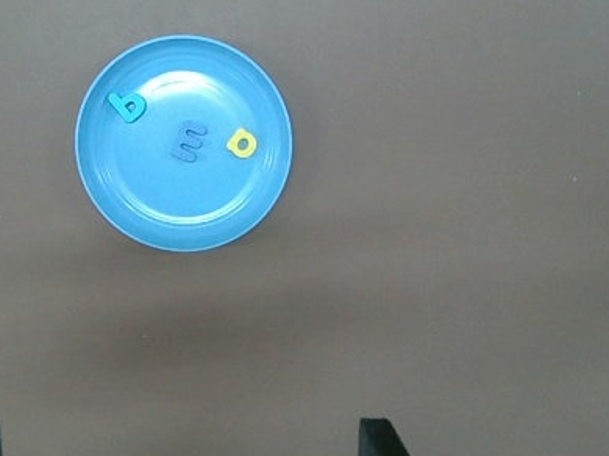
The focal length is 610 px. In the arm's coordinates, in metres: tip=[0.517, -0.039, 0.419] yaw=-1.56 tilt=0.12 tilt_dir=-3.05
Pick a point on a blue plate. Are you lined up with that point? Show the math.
Blue plate: pixel (181, 122)
Going straight down, the gripper lands at: (205, 177)
Error right in the image ≈ -0.019 m
Error up in the image ≈ 0.052 m
Image right, in the arm's axes = (cos(yaw), sin(yaw)) = (cos(-1.56), sin(-1.56)) = (0.011, -1.000)
Image up, in the arm's axes = (-sin(yaw), cos(yaw)) = (1.000, 0.011)
Move = error right * image right + error up * image up = -0.019 * (0.011, -1.000) + 0.052 * (1.000, 0.011) = (0.052, 0.020) m
Goal = tip + move = (0.517, -0.039) + (0.052, 0.020) = (0.569, -0.019) m
Length of the move = sqrt(0.052^2 + 0.020^2) = 0.056 m
Lined up (within 0.02 m)? 0.056 >= 0.02, so no
